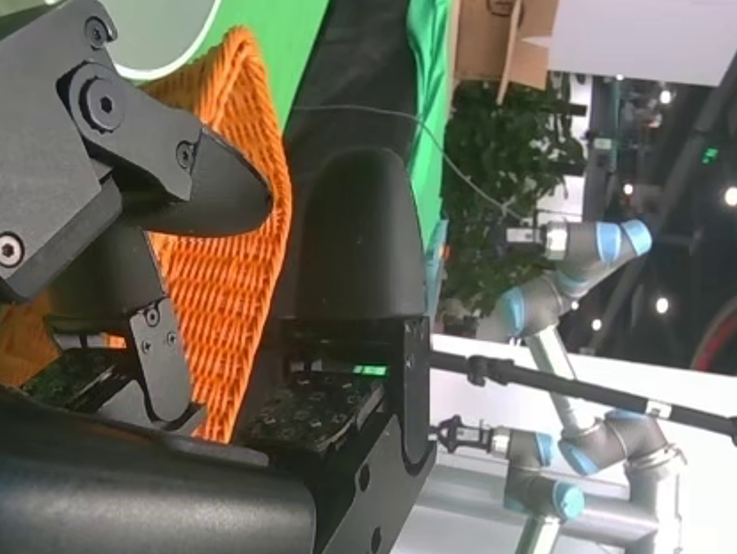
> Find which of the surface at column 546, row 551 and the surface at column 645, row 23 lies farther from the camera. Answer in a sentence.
Comparing how far the surface at column 546, row 551 and the surface at column 645, row 23 are from the camera, the farther is the surface at column 645, row 23.
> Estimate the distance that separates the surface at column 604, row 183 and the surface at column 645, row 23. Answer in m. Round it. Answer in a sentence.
Taking depth into account, the surface at column 604, row 183 and the surface at column 645, row 23 are 3.4m apart.
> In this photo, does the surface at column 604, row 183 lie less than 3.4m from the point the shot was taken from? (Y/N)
N
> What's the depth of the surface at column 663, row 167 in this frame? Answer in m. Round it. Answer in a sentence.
Along the camera's viewing axis, the surface at column 663, row 167 is 5.9m out.
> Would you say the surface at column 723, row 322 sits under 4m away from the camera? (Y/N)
N
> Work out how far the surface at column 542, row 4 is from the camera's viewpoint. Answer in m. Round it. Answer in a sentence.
Seen from the camera, the surface at column 542, row 4 lies at a depth of 2.4m.
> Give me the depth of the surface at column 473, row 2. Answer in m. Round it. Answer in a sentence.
The distance between the lens and the surface at column 473, row 2 is 2.3m.
